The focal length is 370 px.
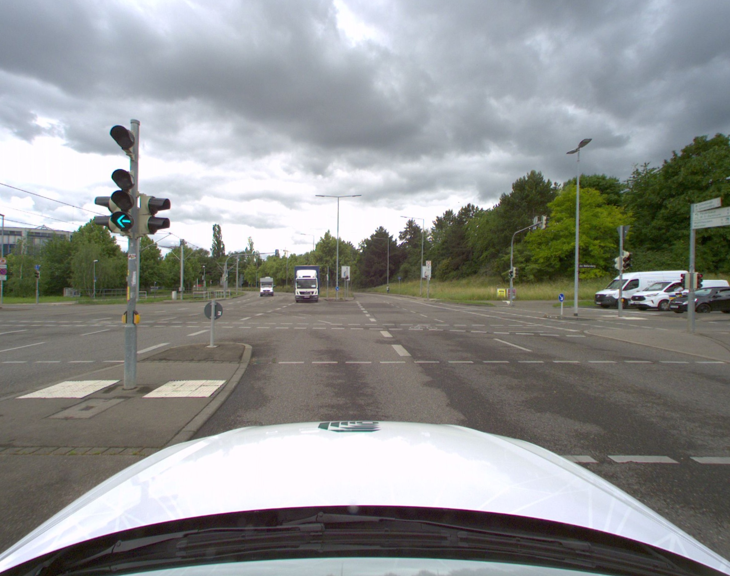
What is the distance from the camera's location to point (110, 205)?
5.06 meters

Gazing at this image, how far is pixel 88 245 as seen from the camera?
4600cm

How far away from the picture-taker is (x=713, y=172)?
4160cm

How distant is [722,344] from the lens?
951 centimetres

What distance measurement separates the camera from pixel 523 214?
166ft

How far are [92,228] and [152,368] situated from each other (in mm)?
64735

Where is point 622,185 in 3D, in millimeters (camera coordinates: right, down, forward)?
(37913, -14999, 56882)

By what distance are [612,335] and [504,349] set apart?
174 inches

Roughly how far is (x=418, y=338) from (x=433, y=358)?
309 cm

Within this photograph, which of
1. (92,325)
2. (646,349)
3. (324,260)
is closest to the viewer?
(646,349)

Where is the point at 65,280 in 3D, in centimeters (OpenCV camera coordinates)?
(-4451, -101, 5208)

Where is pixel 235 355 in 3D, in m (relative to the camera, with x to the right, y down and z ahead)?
(-2.72, 1.38, 7.57)

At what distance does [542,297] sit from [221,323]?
30.3 metres

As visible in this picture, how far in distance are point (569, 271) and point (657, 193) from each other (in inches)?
606

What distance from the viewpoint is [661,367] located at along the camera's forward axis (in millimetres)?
7042

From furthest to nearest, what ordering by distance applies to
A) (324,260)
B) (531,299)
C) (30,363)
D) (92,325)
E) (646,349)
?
(324,260)
(531,299)
(92,325)
(646,349)
(30,363)

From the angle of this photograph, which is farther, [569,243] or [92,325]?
[569,243]

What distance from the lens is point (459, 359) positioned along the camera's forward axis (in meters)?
7.61

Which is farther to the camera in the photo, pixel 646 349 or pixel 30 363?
pixel 646 349

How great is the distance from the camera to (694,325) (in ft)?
46.8

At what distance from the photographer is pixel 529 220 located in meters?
48.6

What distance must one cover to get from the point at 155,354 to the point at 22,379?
2.13 metres

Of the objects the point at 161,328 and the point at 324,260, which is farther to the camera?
the point at 324,260
